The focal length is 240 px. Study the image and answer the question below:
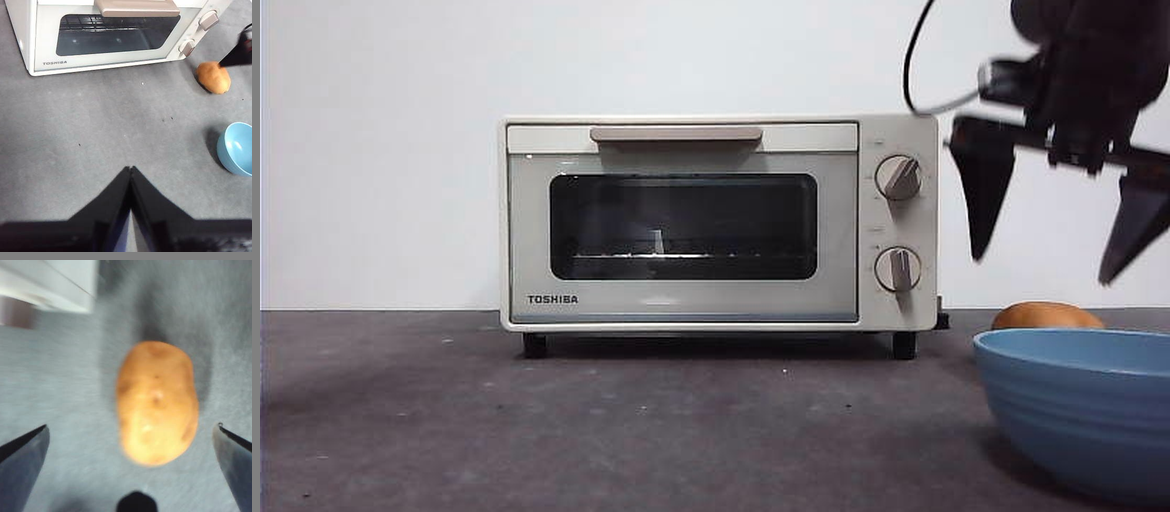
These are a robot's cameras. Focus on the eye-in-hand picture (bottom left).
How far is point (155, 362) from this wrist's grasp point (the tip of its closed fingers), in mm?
53

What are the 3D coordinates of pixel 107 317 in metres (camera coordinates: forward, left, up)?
(0.218, 0.017, 0.063)

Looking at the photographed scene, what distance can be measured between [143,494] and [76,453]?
3.06 inches

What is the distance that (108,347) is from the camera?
0.221 metres

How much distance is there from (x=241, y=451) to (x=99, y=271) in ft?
0.619

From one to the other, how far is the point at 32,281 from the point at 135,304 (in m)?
0.116

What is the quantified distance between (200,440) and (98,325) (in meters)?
0.141

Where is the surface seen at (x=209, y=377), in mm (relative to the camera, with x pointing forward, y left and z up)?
(206, -74, 7)

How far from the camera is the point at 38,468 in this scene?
117 mm

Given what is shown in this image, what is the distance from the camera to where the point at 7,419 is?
0.249 m

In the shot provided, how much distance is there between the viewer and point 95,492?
0.239 metres

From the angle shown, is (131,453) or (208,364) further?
(208,364)

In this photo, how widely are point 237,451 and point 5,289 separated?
134 mm

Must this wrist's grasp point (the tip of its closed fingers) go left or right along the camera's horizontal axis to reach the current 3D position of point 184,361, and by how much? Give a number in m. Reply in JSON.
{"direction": "right", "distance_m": 0.040}

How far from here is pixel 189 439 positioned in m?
0.170

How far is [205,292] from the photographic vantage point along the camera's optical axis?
20.0 cm

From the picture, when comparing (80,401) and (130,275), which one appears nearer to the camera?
(130,275)

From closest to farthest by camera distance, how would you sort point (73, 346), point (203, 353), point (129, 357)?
point (129, 357) < point (203, 353) < point (73, 346)

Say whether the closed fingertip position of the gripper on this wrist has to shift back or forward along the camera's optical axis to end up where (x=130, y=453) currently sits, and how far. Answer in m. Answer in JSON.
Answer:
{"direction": "forward", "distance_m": 0.033}

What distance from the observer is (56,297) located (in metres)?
0.138

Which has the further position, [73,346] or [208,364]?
[73,346]

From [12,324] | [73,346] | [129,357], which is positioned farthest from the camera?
[73,346]

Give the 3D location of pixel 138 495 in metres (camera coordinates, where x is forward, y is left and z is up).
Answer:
(0.231, -0.012, -0.107)

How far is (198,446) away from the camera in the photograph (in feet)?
0.705

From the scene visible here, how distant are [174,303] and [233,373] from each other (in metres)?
0.079

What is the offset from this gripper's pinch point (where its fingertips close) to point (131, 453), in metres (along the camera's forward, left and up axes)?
(0.032, 0.000, -0.022)

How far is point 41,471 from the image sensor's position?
24.8 cm
